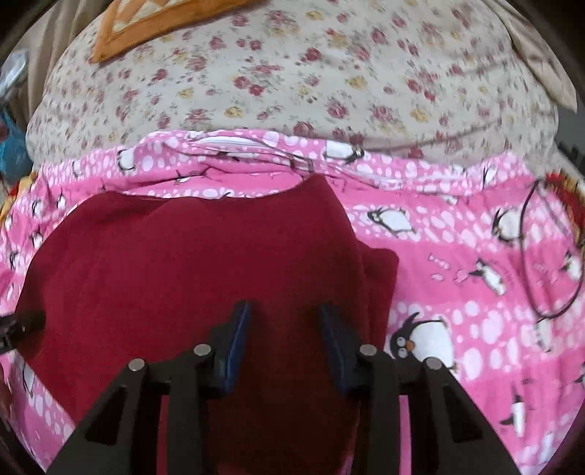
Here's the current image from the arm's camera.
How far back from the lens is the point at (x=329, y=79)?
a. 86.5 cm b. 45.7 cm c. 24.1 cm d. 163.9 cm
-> c.
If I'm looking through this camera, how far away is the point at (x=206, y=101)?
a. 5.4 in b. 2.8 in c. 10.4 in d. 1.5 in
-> c.
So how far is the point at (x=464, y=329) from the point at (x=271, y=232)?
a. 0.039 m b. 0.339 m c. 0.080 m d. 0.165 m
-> d.
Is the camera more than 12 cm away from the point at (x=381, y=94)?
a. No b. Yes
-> b.
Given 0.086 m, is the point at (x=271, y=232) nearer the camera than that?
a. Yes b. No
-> b.
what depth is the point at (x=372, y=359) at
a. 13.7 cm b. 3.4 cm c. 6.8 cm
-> c.
